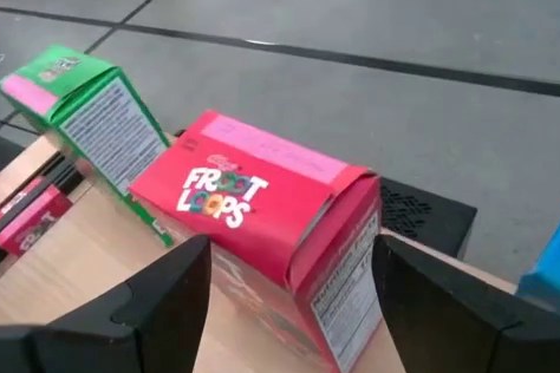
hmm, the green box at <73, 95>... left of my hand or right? left
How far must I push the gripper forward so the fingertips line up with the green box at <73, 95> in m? 0.088
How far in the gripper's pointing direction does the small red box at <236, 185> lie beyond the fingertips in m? 0.010
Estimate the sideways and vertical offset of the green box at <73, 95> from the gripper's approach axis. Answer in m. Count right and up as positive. (-0.097, 0.033)
